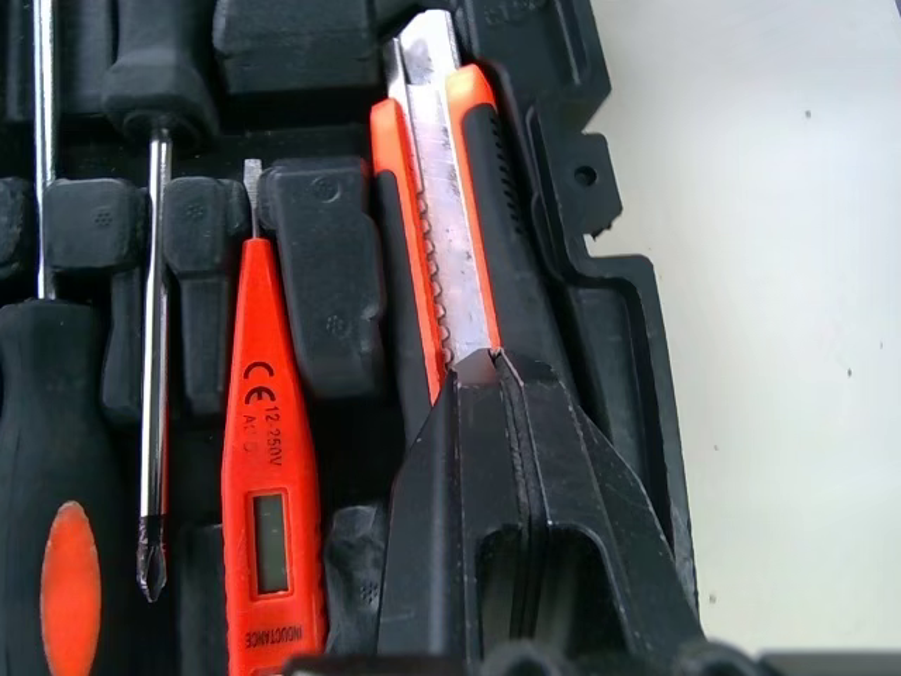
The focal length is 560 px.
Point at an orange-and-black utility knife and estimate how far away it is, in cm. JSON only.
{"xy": [444, 238], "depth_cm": 11.8}
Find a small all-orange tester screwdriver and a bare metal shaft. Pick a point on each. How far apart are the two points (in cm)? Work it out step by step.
Small all-orange tester screwdriver: pixel (266, 465), depth ≈ 10.2 cm
Bare metal shaft: pixel (154, 409), depth ≈ 10.4 cm
Difference across the image ≈ 2.4 cm
Depth difference = 10.4 - 10.2 = 0.2 cm
Straight-line distance = √(difference across the image² + depth difference²) = √(2.4² + 0.2²) = 2.4 cm
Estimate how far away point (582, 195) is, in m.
0.11
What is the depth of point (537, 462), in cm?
6.6
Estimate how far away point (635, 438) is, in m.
0.11
